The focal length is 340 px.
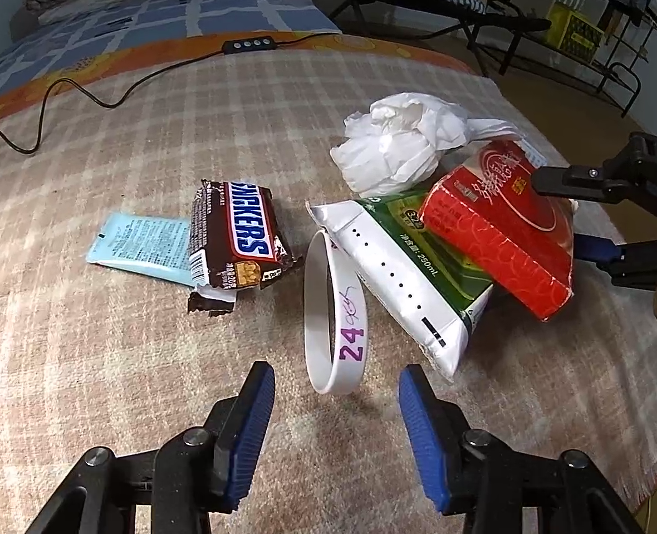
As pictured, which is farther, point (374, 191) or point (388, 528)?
point (374, 191)

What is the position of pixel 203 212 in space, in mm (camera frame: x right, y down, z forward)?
(-60, -26, 157)

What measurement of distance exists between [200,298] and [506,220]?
134 millimetres

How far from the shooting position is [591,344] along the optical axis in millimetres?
178

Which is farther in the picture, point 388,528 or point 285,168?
point 285,168

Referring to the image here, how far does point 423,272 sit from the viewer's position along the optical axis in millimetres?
133

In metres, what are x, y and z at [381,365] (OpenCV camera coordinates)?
(0.024, 0.046, 0.154)

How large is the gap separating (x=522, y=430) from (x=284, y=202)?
186 mm

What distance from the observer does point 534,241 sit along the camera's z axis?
13.3 cm

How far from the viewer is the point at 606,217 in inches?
11.01

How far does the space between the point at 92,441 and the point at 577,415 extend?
0.258 metres

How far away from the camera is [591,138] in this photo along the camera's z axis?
3.936 ft

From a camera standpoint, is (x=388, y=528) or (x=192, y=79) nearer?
(x=388, y=528)

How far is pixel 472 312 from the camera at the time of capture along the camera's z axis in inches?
4.97

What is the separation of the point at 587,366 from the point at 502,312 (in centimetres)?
7.6

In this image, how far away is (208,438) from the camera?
0.237 ft

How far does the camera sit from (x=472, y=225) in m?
0.131
